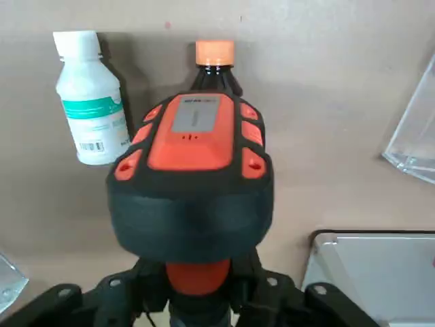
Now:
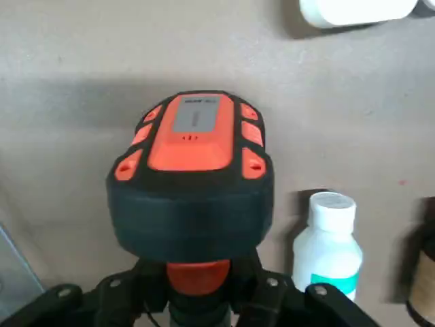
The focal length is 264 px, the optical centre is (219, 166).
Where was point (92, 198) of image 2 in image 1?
out of view
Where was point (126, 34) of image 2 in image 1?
out of view
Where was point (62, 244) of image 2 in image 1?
out of view
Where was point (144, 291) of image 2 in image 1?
on the gripper
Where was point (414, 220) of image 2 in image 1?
[190, 66]
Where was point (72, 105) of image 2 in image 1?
out of view
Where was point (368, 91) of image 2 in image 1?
out of view
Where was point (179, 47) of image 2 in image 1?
out of view
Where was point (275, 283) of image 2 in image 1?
on the gripper
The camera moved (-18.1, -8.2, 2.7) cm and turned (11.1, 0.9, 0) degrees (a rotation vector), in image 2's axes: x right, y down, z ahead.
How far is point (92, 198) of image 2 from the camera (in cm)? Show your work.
Match in image 1: out of view, so can't triangulate
Depth ≈ 19.1 cm
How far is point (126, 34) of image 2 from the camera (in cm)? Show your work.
Match in image 1: out of view, so can't triangulate
Depth ≈ 15.8 cm
